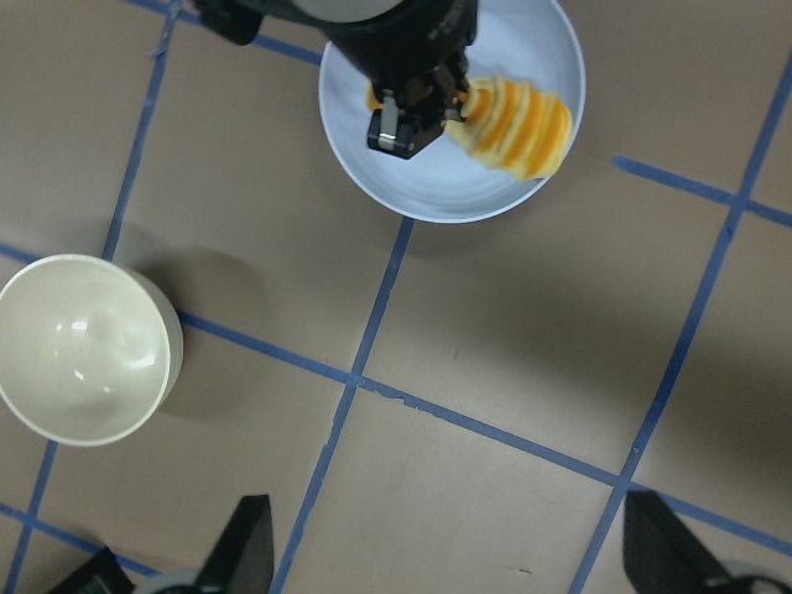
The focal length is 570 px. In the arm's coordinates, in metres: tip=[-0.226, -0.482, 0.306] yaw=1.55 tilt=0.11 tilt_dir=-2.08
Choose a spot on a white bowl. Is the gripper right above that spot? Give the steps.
White bowl: pixel (89, 333)
Going straight down, the gripper lands at: (453, 343)
Offset right in the image ≈ -0.314 m
Offset up in the image ≈ 0.012 m
Image right, in the arm's axes = (cos(yaw), sin(yaw)) = (cos(1.55), sin(1.55)) = (0.021, 1.000)
Image up, in the arm's axes = (-sin(yaw), cos(yaw)) = (-1.000, 0.021)
Move = offset right × image right + offset up × image up = -0.314 × (0.021, 1.000) + 0.012 × (-1.000, 0.021) = (-0.019, -0.314) m
Target = tip + move = (-0.226, -0.482) + (-0.019, -0.314) = (-0.245, -0.796) m
Distance to move = √((-0.019)² + (-0.314)²) = 0.315 m
Lined up (within 0.02 m)? 0.315 ≥ 0.02, so no
